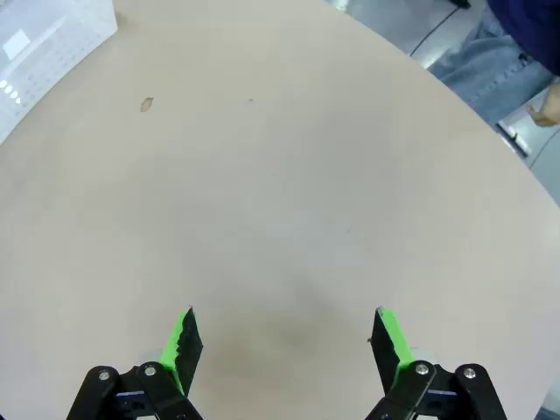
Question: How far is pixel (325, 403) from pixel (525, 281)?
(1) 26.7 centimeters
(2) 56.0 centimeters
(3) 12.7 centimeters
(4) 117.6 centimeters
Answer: (1)

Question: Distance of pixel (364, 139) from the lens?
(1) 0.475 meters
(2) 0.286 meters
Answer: (2)

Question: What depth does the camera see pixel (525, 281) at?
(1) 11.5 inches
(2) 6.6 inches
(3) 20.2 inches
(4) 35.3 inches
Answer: (1)

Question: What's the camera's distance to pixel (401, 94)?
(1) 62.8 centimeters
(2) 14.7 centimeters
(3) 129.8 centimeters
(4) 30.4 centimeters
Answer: (4)

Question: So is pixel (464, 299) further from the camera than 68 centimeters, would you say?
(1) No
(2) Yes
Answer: (1)

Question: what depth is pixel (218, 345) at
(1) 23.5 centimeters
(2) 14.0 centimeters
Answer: (1)

